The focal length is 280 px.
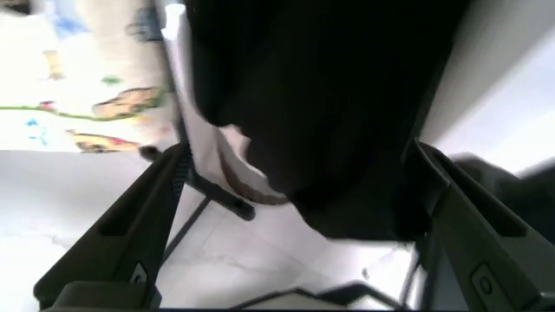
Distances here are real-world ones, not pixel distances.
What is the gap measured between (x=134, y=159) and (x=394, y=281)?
32.94 inches

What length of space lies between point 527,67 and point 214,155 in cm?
78.8

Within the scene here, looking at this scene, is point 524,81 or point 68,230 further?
point 68,230

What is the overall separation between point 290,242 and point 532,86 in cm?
65.8

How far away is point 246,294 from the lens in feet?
2.27

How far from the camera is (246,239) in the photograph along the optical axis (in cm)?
76.5

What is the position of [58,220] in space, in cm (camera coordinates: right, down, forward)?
(-56.1, 16.3, 71.6)

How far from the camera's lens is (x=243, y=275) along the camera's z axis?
71.4cm

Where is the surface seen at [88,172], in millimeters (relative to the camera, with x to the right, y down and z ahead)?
(-536, 41, 796)

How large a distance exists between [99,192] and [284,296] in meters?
0.60

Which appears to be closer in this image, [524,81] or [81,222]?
[524,81]

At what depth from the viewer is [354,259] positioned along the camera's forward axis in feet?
2.61

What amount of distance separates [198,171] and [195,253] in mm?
237

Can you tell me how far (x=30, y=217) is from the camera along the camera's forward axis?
70.7 cm

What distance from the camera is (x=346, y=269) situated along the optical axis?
30.55 inches

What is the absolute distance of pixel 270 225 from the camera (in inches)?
31.31

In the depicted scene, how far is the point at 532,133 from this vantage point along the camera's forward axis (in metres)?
0.65

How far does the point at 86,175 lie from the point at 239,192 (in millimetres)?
440

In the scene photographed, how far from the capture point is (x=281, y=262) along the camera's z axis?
0.75 m

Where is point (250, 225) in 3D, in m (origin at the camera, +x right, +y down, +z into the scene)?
(-0.071, 0.191, 0.786)
